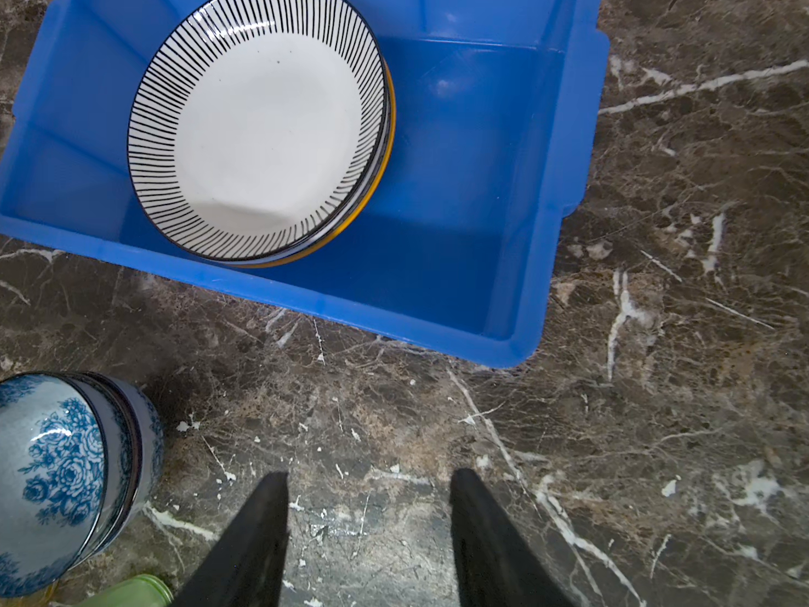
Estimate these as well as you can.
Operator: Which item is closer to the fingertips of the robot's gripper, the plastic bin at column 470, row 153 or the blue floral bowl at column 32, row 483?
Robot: plastic bin
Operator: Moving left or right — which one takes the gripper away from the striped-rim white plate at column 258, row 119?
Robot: right
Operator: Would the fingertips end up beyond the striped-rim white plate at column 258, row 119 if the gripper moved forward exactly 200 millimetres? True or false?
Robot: False.
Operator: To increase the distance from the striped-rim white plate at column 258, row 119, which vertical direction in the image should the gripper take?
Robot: down
